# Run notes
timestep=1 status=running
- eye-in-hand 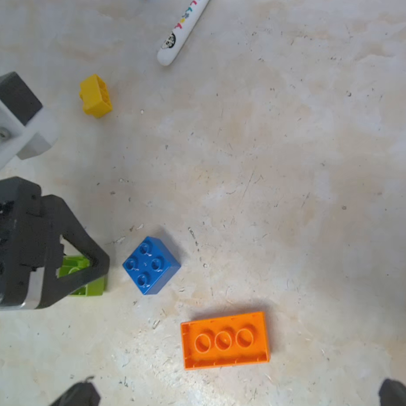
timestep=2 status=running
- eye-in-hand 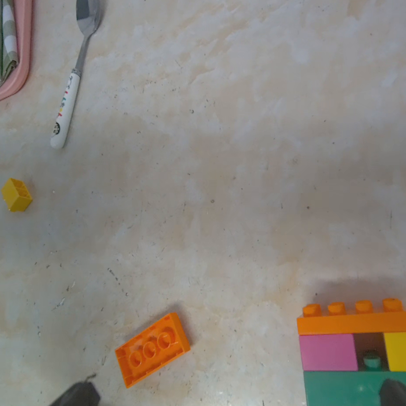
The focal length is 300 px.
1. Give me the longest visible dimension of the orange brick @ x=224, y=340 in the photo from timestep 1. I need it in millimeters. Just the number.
64
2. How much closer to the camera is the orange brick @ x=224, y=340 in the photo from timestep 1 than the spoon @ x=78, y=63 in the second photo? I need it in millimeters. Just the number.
117
